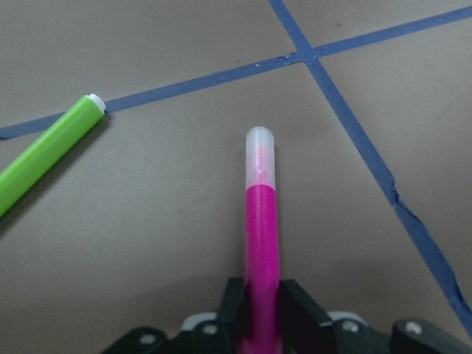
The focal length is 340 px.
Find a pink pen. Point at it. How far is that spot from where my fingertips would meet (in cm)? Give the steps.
Where the fingertips would meet: at (262, 300), depth ≈ 16.0 cm
Pink pen: at (262, 273), depth ≈ 14.7 cm
Forward = object depth − fingertip depth = 14.7 − 16.0 = -1.3 cm
Right of the fingertips ≈ -0.1 cm
Down from the fingertips ≈ -1.6 cm
Distance = √(forward² + right² + down²) = √((-1.3)² + (-0.1)² + (-1.6)²) = 2.1 cm
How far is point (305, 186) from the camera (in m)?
0.184
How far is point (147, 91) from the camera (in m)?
0.221
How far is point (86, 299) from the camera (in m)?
0.160
